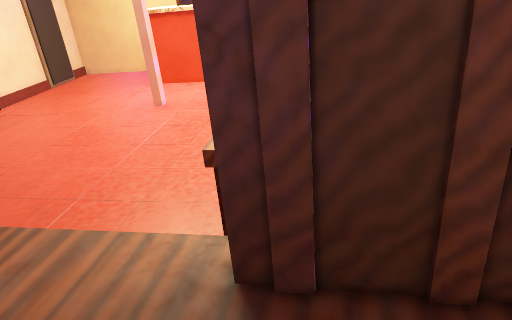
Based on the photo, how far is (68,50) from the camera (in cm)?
616.3

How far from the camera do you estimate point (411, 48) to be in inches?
12.70

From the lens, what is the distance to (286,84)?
1.136 ft

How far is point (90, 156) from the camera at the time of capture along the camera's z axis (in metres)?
3.142

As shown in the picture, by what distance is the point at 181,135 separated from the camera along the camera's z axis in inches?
133.86

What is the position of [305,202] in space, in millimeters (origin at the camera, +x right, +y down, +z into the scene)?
(53, 46, 399)

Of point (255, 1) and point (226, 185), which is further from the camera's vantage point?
point (226, 185)

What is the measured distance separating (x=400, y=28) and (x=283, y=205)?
20.7cm

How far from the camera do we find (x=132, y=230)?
210.2 centimetres

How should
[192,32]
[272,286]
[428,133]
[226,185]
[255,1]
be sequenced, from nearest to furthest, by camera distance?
[255,1] < [428,133] < [226,185] < [272,286] < [192,32]

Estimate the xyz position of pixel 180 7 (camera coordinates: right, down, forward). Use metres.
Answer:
(-0.984, -1.988, 4.833)

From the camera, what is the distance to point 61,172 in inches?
114.22

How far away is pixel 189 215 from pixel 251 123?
6.183 ft

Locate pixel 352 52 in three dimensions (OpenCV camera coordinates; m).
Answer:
(0.087, -0.097, 0.333)

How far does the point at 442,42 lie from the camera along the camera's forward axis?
31.6 cm

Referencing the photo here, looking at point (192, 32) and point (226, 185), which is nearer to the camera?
point (226, 185)

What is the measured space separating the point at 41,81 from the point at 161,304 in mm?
6150

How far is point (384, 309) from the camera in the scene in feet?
1.402

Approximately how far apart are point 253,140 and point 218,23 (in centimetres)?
12.0

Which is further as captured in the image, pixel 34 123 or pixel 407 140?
pixel 34 123

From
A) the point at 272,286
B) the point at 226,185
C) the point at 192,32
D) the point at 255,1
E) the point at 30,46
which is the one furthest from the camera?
the point at 30,46

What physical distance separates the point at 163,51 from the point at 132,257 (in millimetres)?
5027

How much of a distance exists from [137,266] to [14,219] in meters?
2.251
